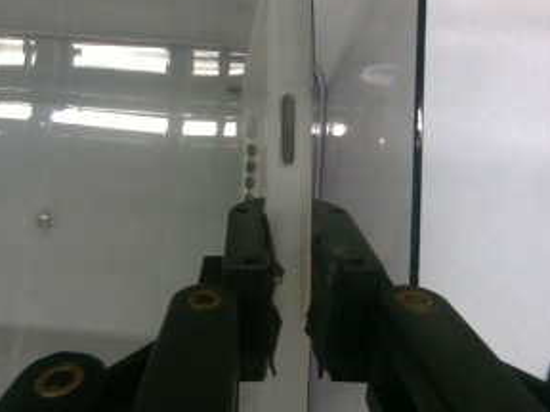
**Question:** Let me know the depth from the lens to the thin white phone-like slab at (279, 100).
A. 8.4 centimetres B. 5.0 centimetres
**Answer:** A

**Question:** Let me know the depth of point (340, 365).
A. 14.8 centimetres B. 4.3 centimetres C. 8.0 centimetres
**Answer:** C

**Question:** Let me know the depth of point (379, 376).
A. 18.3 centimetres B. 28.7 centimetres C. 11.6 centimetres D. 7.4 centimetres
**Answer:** D

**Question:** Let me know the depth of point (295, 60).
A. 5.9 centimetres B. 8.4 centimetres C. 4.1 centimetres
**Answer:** B

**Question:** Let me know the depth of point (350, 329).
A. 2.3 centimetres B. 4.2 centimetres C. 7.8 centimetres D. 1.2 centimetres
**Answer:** C

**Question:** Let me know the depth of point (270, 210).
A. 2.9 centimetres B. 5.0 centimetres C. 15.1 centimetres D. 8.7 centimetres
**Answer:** D

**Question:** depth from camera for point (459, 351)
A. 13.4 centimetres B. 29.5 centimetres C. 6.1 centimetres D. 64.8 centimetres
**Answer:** C

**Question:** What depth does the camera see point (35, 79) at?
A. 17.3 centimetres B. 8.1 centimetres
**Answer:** A

